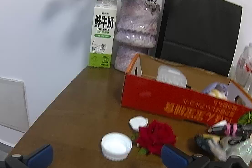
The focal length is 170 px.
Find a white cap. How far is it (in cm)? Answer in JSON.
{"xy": [116, 146], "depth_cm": 22.1}
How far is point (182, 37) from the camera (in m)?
0.46
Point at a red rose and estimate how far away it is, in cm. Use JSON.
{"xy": [156, 137], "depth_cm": 22.8}
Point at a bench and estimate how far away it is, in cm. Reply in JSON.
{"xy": [73, 110], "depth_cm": 31.4}
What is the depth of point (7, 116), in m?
0.89
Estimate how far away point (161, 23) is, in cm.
49.1
